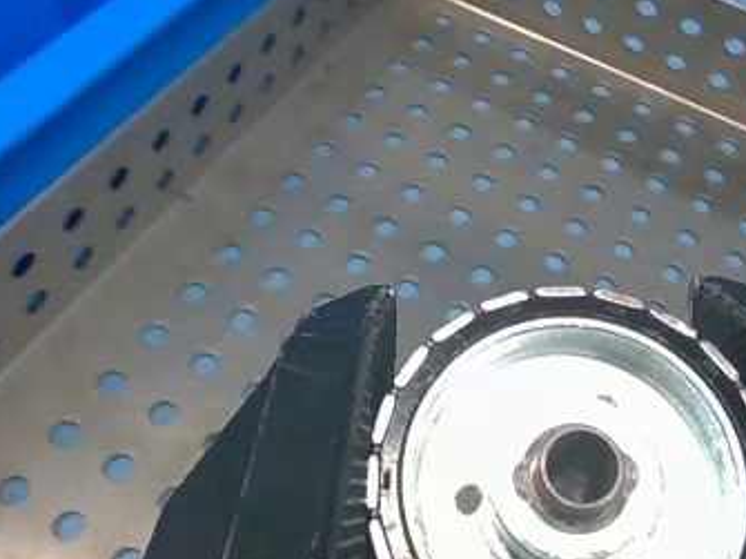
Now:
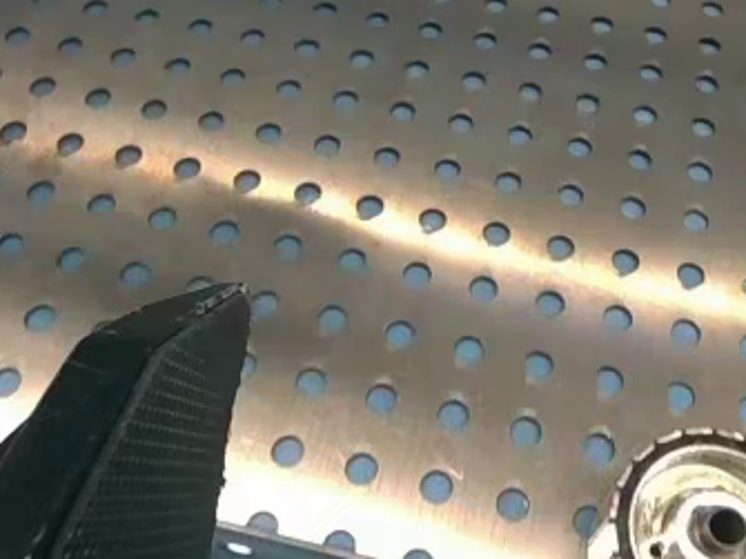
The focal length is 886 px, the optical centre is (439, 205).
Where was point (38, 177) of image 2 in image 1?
out of view
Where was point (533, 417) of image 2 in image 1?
out of view
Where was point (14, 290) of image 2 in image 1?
out of view
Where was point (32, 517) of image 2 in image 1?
on the gripper
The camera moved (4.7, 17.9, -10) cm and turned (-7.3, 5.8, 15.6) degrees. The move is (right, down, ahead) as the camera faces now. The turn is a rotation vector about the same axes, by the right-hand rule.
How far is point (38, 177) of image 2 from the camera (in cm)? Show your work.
In image 1: out of view, so can't triangulate
Estimated depth ≈ 22.0 cm
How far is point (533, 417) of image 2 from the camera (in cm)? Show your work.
In image 1: out of view, so can't triangulate
Estimated depth ≈ 19.3 cm
